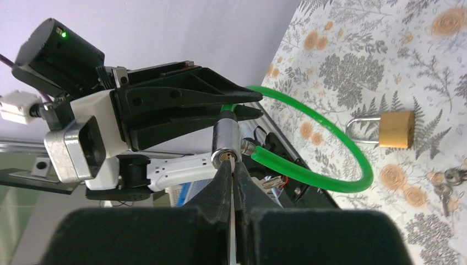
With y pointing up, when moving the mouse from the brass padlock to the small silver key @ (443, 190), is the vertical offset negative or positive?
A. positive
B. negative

B

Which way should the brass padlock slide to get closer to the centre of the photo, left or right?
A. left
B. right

A

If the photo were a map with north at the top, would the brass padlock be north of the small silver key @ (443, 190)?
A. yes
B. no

A

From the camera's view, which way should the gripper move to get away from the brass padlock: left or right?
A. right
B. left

B

